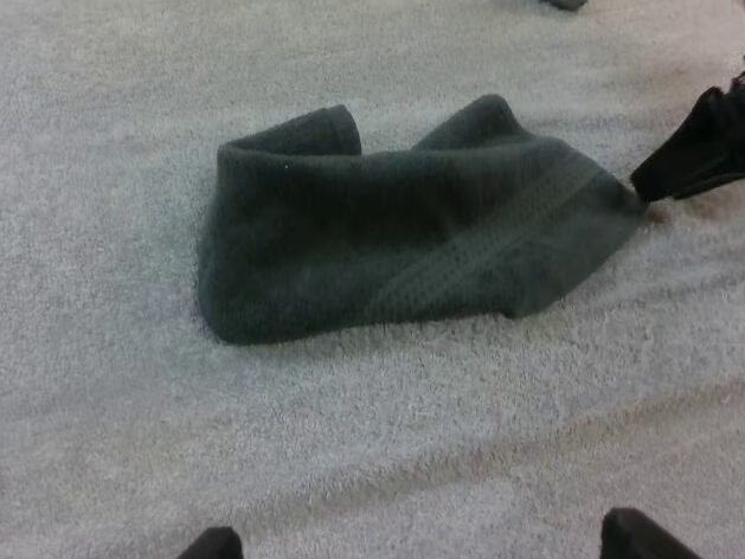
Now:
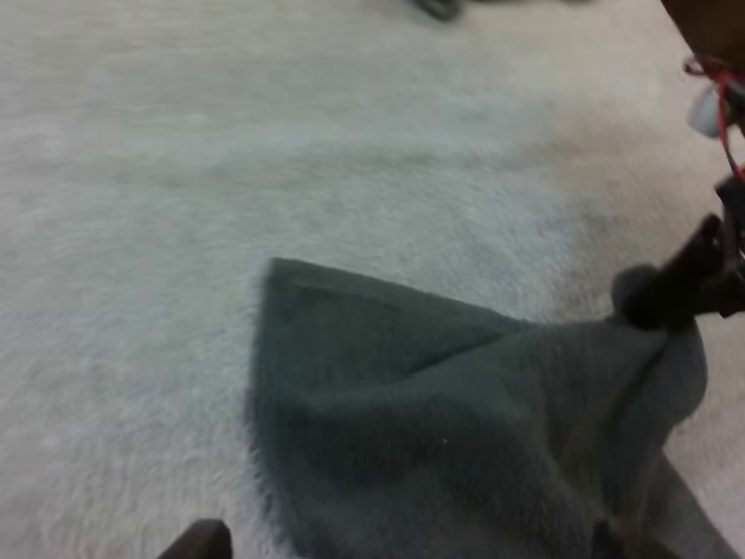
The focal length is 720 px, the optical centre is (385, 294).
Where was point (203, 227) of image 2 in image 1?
hidden
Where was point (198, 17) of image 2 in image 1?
[355, 26]
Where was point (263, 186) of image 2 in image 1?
hidden
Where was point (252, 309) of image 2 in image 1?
hidden
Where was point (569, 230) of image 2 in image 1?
hidden
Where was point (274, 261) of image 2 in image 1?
hidden
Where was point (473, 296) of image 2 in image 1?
hidden
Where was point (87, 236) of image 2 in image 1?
hidden
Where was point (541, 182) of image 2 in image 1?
hidden
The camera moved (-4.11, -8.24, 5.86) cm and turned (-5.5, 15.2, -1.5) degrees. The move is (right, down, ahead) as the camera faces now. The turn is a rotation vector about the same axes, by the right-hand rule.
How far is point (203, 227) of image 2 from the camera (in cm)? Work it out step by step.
Same point in image 1: hidden, so can't triangulate
Depth ≈ 35.7 cm
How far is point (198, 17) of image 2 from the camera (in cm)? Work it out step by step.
Same point in image 1: (355, 26)
Lens distortion: small
With the camera's turn undone = (355, 26) rotated by (5.5, -15.2, 1.5) degrees = (160, -75)
Disparity in y = -75 − 17 = -92 px
Pixels from centre = -75 − 294 = -369 px
Depth = (focal length × move down − pixels from centre × move ahead) ÷ disparity = (720 × (-8.24) − (-369) × 5.86) ÷ (-92) = (-5932.8 − (-2162.34)) ÷ (-92) = -3770.46 ÷ (-92) = 41.0 cm
